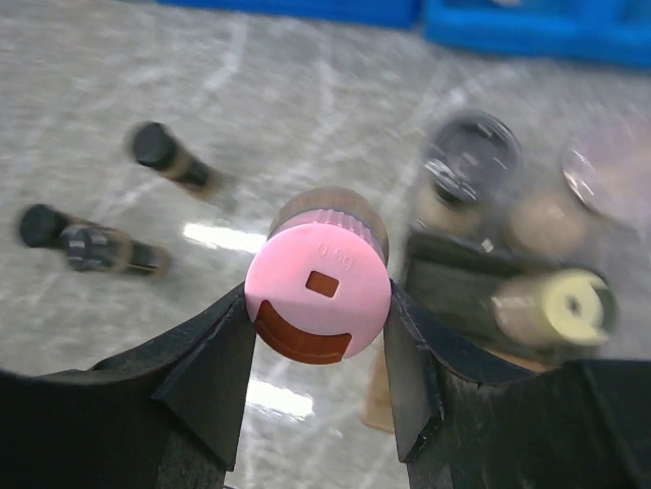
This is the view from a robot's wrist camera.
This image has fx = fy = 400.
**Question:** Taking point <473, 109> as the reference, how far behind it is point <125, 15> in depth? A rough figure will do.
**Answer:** 0.10 meters.

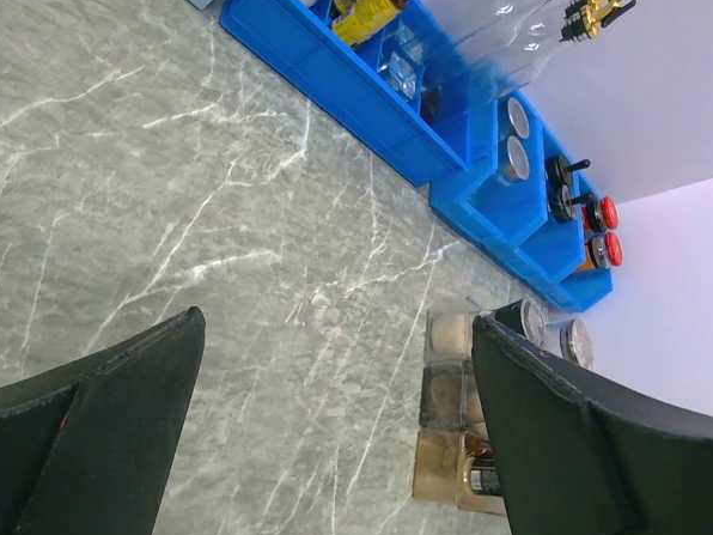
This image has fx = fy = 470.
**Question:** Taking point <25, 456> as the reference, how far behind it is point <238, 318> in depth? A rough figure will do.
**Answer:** 0.35 meters.

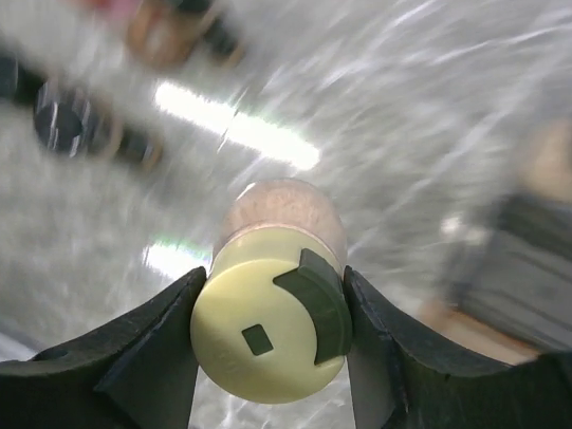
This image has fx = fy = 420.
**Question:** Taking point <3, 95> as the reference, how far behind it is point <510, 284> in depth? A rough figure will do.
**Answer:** 0.06 meters.

